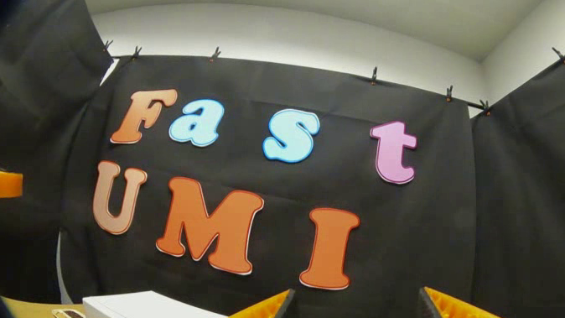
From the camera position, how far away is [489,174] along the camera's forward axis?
793mm

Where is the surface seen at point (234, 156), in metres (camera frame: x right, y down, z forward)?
(-0.164, -0.010, 0.893)

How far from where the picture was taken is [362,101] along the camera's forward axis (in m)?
0.985

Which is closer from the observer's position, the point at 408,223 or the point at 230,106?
the point at 408,223

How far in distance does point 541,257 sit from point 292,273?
762 mm

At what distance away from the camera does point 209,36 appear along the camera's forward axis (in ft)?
6.540

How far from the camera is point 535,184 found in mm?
565

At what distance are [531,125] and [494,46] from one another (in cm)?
177.5

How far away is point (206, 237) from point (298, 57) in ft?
5.313

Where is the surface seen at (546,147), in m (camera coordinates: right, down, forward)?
(0.838, -0.062, 0.547)

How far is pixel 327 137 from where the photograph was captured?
908 mm

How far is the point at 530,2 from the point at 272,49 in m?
2.180

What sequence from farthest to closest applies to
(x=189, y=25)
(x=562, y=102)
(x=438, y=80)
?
(x=189, y=25) > (x=438, y=80) > (x=562, y=102)

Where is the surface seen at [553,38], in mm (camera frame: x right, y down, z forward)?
(1718, -1032, 907)

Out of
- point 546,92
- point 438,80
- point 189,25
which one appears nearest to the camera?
point 546,92

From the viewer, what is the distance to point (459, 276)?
25.41 inches

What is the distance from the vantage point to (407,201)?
0.793 m

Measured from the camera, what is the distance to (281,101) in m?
0.991

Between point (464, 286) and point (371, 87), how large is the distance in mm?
937

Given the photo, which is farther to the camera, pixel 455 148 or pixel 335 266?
pixel 455 148

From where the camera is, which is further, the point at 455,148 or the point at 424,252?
the point at 455,148

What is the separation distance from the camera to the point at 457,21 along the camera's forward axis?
1644 mm

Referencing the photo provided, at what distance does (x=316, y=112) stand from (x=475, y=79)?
73.61 inches
